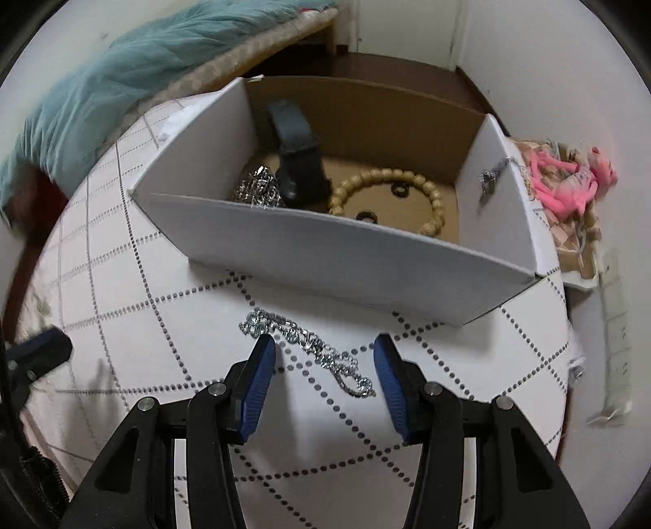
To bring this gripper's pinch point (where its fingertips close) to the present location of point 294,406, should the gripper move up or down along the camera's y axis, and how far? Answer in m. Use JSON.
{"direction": "down", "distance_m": 0.028}

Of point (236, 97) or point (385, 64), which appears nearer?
point (236, 97)

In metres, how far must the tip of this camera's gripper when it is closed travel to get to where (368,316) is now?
0.028

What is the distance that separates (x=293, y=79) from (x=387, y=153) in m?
0.086

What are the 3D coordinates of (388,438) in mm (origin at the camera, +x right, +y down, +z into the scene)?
(33, 81, 104)

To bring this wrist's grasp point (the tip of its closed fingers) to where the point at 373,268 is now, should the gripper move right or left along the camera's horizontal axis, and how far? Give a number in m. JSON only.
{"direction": "right", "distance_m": 0.018}

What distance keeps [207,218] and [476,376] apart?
15.6 centimetres

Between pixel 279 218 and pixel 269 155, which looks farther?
pixel 269 155

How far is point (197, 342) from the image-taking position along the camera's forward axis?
127mm

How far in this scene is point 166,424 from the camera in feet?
0.198

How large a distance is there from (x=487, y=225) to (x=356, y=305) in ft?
0.278

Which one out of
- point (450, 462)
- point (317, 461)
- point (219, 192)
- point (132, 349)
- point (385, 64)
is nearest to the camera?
point (450, 462)

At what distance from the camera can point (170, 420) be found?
0.062 metres

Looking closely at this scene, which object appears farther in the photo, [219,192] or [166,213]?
[219,192]

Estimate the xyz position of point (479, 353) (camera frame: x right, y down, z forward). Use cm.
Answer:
(8.9, 4.4, 12.0)

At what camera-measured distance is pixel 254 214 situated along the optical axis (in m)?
0.079

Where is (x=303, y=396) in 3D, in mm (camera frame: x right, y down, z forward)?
(-10, 60, 115)

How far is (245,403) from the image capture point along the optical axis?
2.90 inches

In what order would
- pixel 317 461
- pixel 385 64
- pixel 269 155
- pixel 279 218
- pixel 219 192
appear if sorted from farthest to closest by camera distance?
1. pixel 385 64
2. pixel 269 155
3. pixel 219 192
4. pixel 317 461
5. pixel 279 218

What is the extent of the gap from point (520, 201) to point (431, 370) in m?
0.095

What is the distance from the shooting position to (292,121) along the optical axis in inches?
5.00

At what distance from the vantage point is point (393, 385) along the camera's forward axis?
81mm

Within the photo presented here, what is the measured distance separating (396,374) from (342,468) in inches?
2.61

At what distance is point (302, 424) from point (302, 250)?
0.085 m

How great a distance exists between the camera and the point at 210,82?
1.367 ft

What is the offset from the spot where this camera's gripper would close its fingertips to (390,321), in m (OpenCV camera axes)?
(0.035, -0.013, 0.001)

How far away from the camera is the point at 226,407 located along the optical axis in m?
0.071
